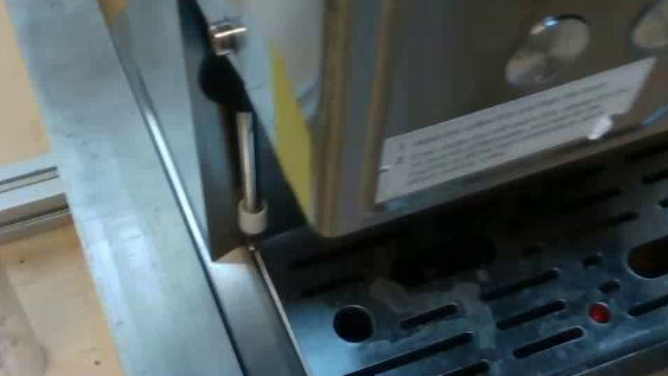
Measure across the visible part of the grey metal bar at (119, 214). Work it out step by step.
Physical size ~ 5.0 cm
Edges: (76, 228), (175, 197)
Size in pixels = sqrt((175 - 76)**2 + (228 - 197)**2) = 104 px
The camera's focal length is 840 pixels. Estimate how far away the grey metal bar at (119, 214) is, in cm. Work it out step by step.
Distance = focal length * physical size / size in pixels = 840 * 5.0 / 104 = 40.4 cm
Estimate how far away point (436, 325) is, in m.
0.391
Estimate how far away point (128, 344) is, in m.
0.386
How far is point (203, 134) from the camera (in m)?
0.338
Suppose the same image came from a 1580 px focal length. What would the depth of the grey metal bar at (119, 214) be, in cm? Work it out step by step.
Distance = focal length * physical size / size in pixels = 1580 * 5.0 / 104 = 76.0 cm
